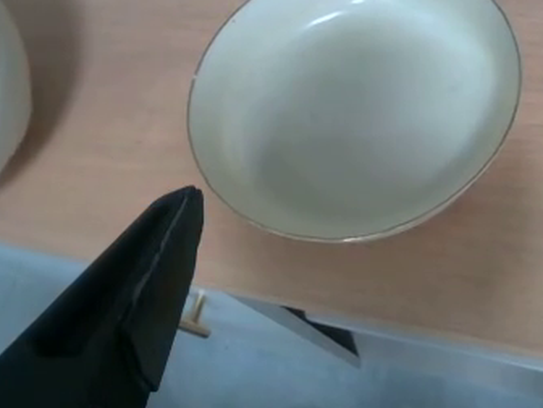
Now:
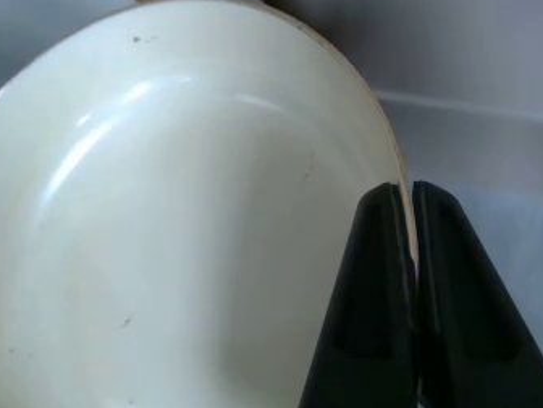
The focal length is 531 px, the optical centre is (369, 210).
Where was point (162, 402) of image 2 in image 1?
out of view
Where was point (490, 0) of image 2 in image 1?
hidden
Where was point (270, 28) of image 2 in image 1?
moved
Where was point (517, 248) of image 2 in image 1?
out of view
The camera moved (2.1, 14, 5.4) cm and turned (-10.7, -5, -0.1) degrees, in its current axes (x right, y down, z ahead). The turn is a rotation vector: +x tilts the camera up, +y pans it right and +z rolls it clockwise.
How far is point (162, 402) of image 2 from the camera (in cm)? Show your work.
Same point in image 1: out of view, so can't triangulate
Estimated depth ≈ 14.9 cm
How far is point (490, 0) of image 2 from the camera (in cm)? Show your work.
Same point in image 1: hidden, so can't triangulate
Estimated depth ≈ 51.3 cm
